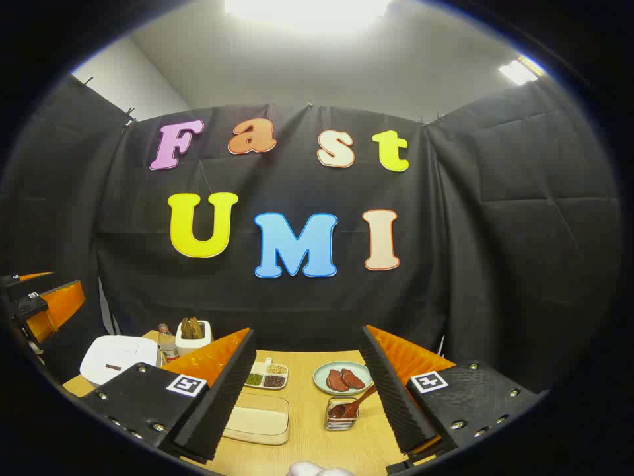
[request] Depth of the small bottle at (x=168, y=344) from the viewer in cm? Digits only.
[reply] 47.2
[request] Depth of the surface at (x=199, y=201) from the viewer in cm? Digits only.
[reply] 79.8
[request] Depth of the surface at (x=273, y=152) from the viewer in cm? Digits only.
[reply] 88.6
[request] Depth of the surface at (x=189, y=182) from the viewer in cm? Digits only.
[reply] 79.6
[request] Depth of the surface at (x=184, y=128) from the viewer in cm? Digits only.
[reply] 79.7
